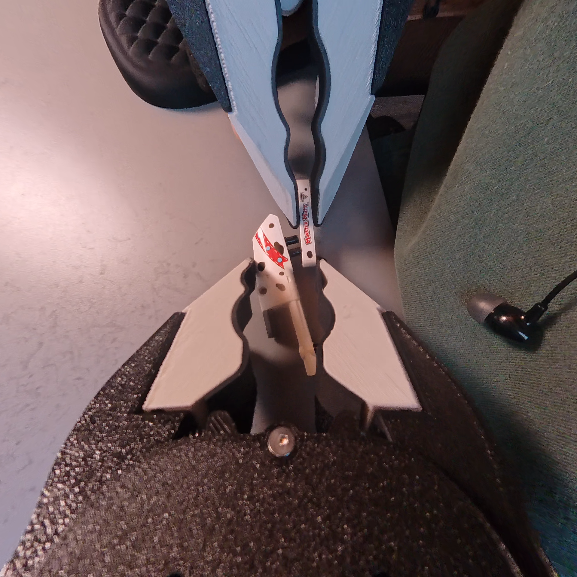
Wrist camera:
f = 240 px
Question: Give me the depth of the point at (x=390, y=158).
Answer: 17.6 cm

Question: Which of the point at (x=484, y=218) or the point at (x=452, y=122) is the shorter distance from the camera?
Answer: The point at (x=484, y=218)

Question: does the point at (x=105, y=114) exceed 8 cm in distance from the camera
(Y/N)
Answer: Y

